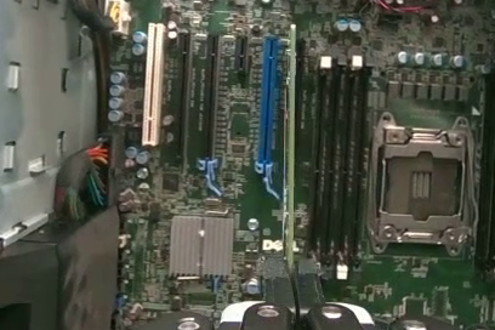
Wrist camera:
### Width of the square silver processor near (200, 240) please. Reply in plain English.
From the image, the width of the square silver processor near (200, 240) is estimated at 4.4 centimetres.

